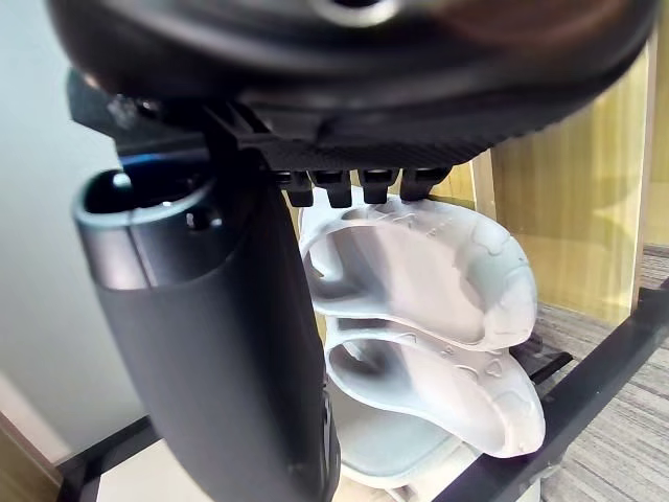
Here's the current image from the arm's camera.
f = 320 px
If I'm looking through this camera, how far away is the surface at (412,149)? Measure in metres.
About 0.065 metres.
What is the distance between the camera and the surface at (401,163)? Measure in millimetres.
About 74 millimetres.
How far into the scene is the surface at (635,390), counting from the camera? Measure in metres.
About 0.590 metres.
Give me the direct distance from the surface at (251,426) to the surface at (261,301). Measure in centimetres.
About 2.8 centimetres.
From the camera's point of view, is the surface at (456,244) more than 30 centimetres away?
Nope.
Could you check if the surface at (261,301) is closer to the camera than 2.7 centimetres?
Nope.
